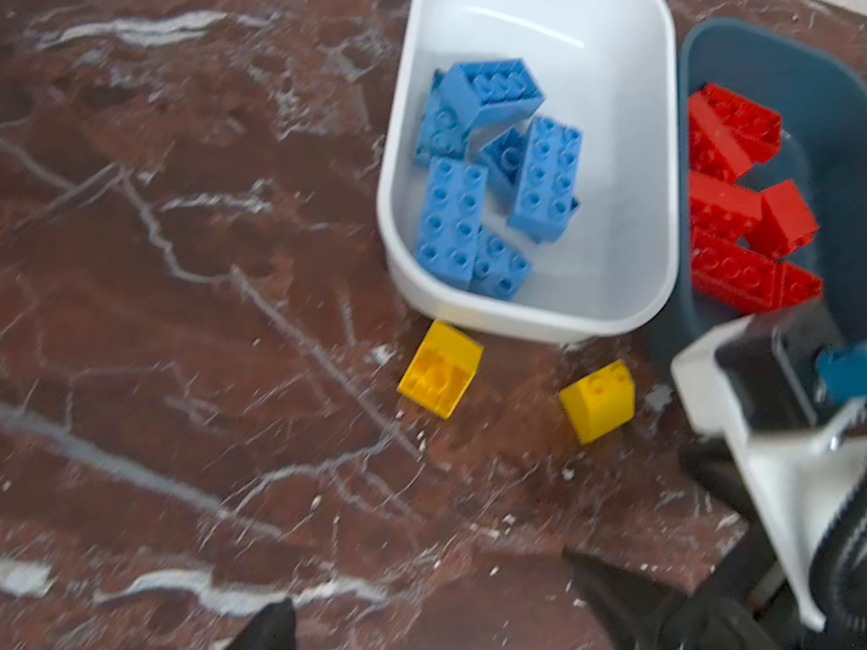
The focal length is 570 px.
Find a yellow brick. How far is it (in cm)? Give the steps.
Location: (443, 369)
Edge pixels: (421, 404), (463, 333)
Size in the image = √((463 - 421)² + (404 - 333)²) = 82 px
True size ≈ 4.2 cm
Depth = focal length × true size / size in the image = 570 × 4.2 / 82 = 29.2 cm
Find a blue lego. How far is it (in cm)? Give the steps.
Location: (544, 206)
Edge pixels: (535, 240), (561, 125)
Size in the image = √((561 - 535)² + (240 - 125)²) = 118 px
True size ≈ 6.8 cm
Depth = focal length × true size / size in the image = 570 × 6.8 / 118 = 32.8 cm
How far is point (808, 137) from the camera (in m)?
0.443
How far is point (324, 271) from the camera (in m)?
0.321
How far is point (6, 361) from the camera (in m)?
0.266
